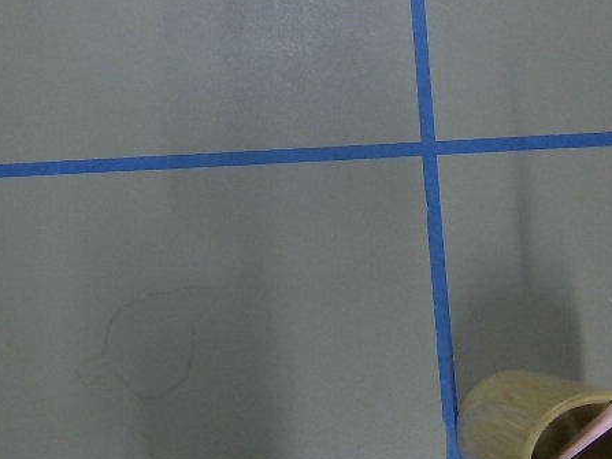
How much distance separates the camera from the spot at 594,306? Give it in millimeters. 429 millimeters
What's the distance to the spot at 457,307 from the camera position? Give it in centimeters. 43.0 centimeters
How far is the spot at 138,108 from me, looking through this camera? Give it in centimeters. 45.2 centimeters
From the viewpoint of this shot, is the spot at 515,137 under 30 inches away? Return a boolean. true
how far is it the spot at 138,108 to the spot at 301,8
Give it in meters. 0.140 meters
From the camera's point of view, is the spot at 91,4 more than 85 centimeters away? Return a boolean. false
